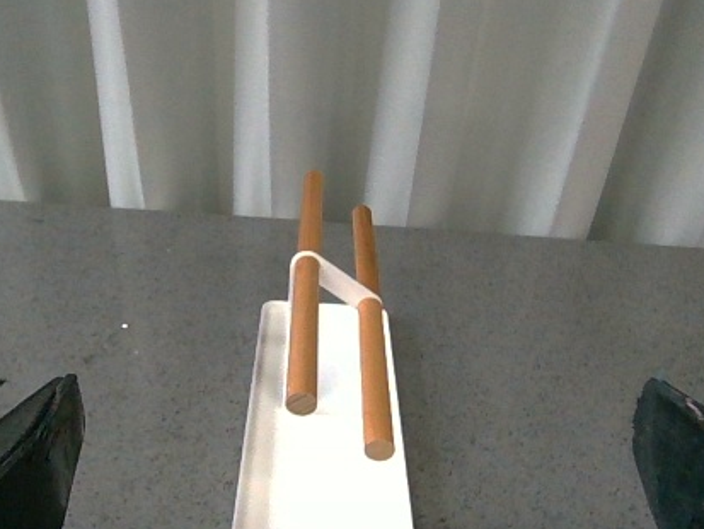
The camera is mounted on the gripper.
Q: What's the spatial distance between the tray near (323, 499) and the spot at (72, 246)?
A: 38.5 cm.
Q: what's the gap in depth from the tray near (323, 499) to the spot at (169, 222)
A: 28.9 cm.
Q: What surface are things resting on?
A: They are on a speckled grey surface.
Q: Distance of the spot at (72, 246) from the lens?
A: 65.7 cm.
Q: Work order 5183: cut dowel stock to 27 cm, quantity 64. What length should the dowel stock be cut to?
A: 27 cm
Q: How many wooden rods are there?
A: There are two wooden rods.
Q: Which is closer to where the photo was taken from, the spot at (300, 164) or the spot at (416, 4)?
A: The spot at (416, 4).
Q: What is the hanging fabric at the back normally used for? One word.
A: Screening
